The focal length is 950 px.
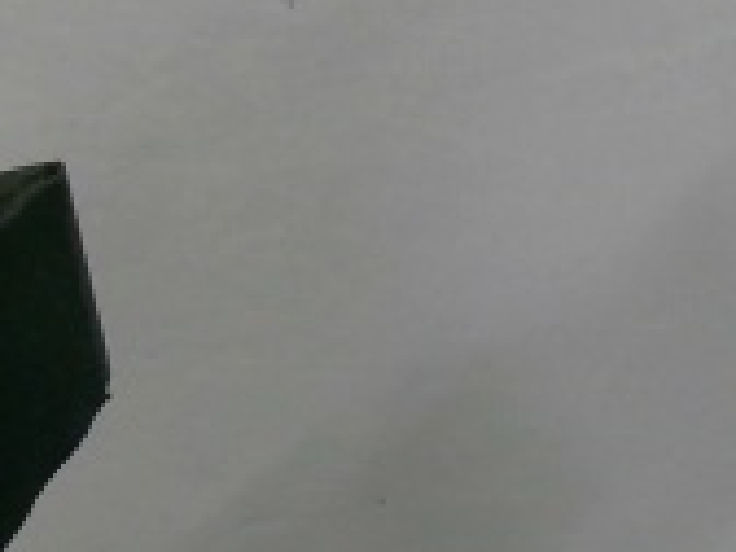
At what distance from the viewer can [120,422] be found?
14.9 cm

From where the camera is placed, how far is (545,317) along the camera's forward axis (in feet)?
0.49

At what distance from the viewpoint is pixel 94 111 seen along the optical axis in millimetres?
169

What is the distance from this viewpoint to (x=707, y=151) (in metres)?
0.16

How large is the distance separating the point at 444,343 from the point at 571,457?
2.6 centimetres

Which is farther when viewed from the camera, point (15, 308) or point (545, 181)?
point (545, 181)

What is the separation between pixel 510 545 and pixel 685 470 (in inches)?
1.13

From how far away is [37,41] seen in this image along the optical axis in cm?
17.6

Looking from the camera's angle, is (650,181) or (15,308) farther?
(650,181)

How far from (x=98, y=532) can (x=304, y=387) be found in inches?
1.39

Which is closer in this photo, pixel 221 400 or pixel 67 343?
pixel 67 343

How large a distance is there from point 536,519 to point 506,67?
7.8 cm

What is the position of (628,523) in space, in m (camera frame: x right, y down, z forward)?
(0.038, 0.036, 0.135)

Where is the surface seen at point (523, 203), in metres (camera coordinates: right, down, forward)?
(0.026, -0.012, 0.156)

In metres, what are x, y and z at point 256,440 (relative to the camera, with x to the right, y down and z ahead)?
(-0.016, 0.025, 0.146)

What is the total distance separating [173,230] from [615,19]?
8.5 cm

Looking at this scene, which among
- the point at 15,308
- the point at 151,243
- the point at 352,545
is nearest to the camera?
the point at 15,308

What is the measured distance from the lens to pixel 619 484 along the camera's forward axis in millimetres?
138

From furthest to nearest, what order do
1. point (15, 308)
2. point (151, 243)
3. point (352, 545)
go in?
point (151, 243) → point (352, 545) → point (15, 308)

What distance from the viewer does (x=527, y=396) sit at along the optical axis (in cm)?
14.4

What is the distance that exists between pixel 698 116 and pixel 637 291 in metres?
0.04

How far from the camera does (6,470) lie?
82 mm

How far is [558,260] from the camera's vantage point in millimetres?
152
